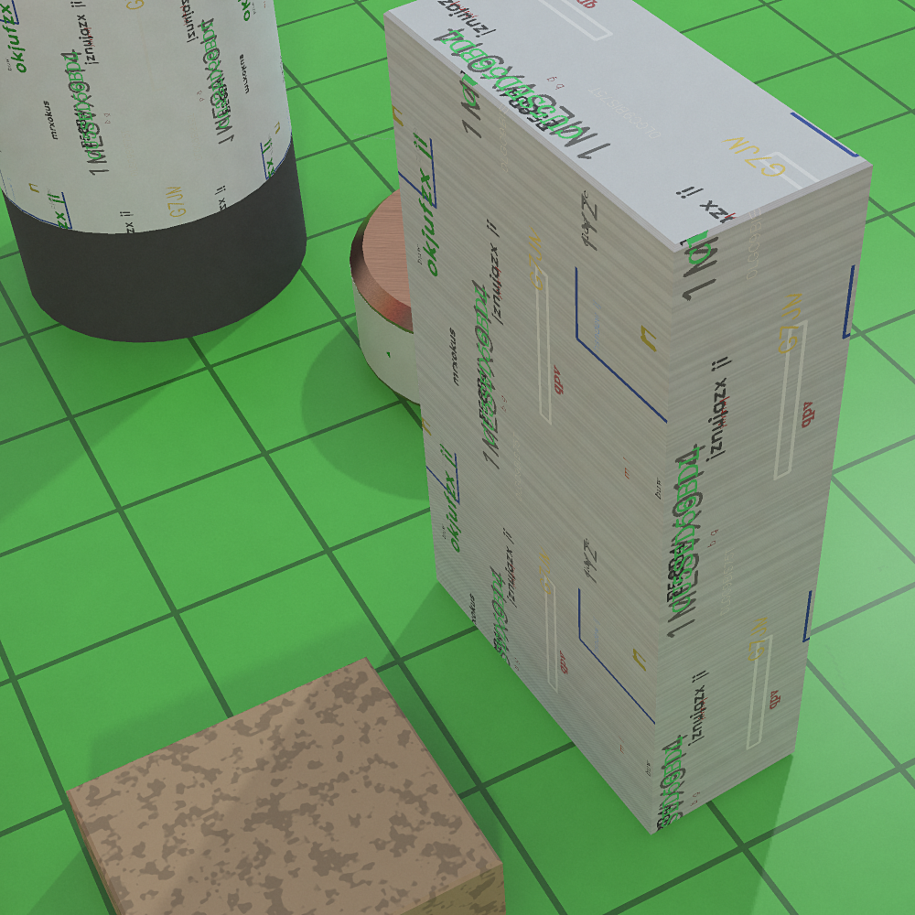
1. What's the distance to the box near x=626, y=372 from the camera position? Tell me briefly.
About 296 millimeters.
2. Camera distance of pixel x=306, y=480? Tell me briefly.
Estimated at 462 millimeters.
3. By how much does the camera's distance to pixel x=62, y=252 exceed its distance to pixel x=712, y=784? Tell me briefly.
Roughly 115 millimeters.
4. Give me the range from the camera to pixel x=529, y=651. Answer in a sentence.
Pixel x=529, y=651 sits about 395 millimeters away.
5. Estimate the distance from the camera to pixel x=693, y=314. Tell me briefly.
276 millimeters from the camera.
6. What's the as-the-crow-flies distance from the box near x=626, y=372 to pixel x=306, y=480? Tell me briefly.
About 182 millimeters, straight-line.
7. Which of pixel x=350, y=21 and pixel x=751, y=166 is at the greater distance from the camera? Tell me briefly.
Probably pixel x=350, y=21.
